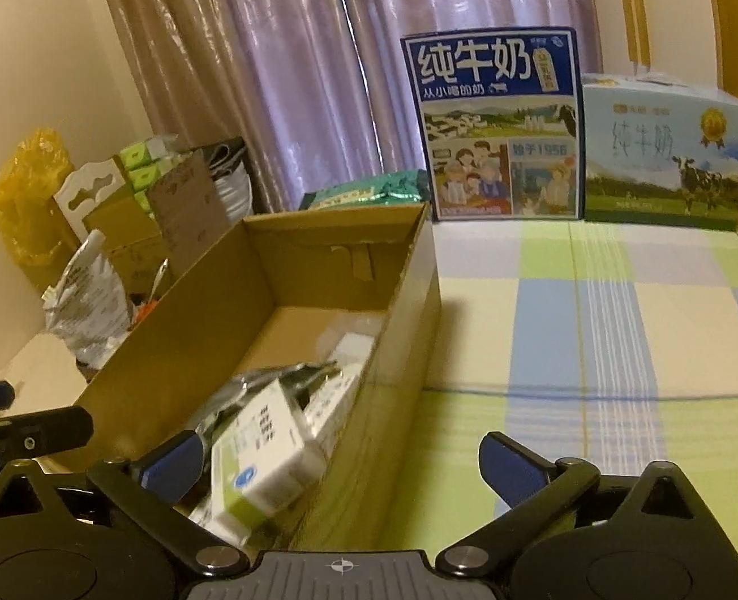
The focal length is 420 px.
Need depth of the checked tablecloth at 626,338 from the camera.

14.6 in

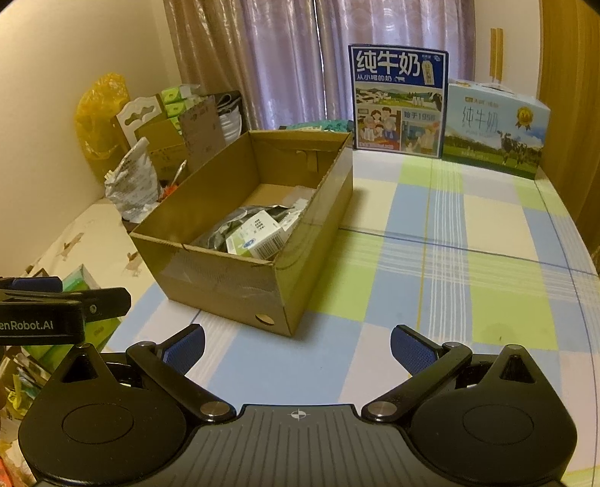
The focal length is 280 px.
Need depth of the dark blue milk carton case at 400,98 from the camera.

22.4 in

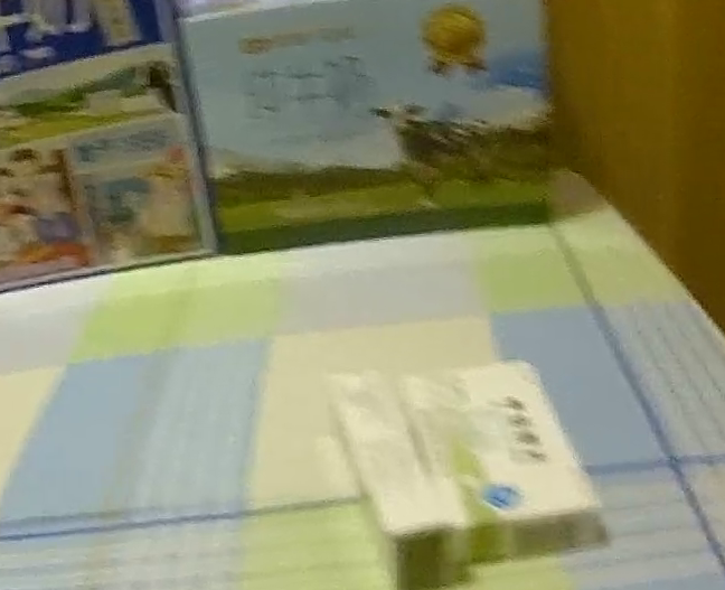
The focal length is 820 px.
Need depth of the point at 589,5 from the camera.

29.6 in

